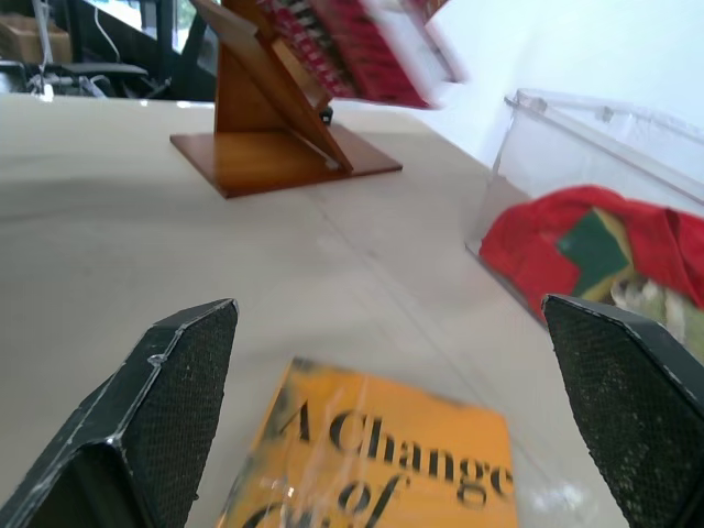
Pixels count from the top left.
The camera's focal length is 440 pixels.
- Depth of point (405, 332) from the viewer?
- I'd say 38.7 cm.
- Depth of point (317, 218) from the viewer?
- I'd say 50.9 cm.
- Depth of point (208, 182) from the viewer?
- I'd say 52.5 cm.
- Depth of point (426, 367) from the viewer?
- I'd say 35.7 cm.
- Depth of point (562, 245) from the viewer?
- I'd say 41.2 cm.
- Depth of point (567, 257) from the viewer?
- I'd say 40.8 cm.
